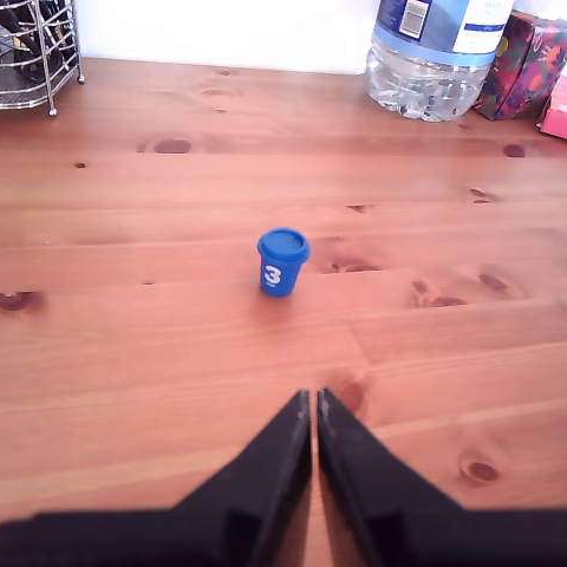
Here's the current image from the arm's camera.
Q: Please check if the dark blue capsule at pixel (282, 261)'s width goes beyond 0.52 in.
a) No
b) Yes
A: b
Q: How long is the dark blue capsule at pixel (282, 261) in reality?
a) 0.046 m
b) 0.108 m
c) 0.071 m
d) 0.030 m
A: a
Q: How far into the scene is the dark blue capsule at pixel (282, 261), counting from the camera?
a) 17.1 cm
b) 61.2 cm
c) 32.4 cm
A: c
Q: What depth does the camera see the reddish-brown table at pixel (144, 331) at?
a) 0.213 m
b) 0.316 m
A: b
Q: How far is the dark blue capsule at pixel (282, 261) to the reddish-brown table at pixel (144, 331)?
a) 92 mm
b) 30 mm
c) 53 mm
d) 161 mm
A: a
